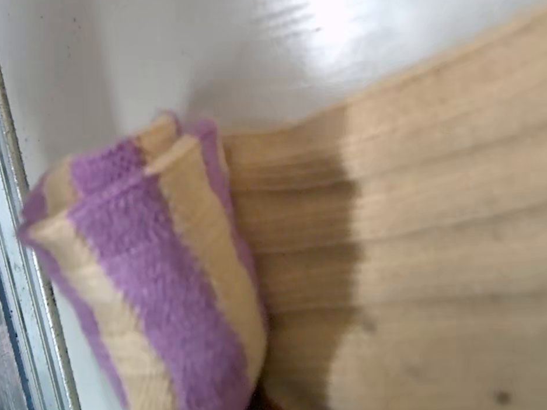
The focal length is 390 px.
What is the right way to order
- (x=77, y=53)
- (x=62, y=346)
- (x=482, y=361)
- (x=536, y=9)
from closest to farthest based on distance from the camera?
(x=536, y=9)
(x=482, y=361)
(x=77, y=53)
(x=62, y=346)

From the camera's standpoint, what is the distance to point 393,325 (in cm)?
8.4

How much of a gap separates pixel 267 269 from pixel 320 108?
37 millimetres

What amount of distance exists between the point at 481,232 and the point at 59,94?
0.430 ft

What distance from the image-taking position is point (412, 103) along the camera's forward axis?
0.07 meters

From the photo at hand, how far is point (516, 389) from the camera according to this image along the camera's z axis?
7.6 centimetres

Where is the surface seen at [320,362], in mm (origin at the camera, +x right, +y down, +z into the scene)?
(9, 32, 94)

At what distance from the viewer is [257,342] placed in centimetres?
7.1

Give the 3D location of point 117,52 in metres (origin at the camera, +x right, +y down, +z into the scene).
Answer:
(-0.045, -0.041, 0.104)

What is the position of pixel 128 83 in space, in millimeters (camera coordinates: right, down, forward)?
(-42, -33, 105)

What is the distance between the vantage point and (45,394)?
218 mm

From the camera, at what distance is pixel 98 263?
5.5 centimetres

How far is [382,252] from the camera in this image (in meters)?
0.08

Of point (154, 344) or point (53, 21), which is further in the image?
point (53, 21)

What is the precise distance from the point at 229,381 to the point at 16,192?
6.34 inches

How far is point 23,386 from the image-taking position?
0.23 m

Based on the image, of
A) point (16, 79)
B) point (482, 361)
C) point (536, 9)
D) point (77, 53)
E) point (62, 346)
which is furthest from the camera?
point (62, 346)

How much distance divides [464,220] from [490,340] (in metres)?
0.02

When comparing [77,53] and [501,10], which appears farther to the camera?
[77,53]

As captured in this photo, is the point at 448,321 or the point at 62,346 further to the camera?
the point at 62,346

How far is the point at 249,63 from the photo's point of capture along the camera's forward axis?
0.08 meters

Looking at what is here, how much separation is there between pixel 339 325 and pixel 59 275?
5.8 centimetres
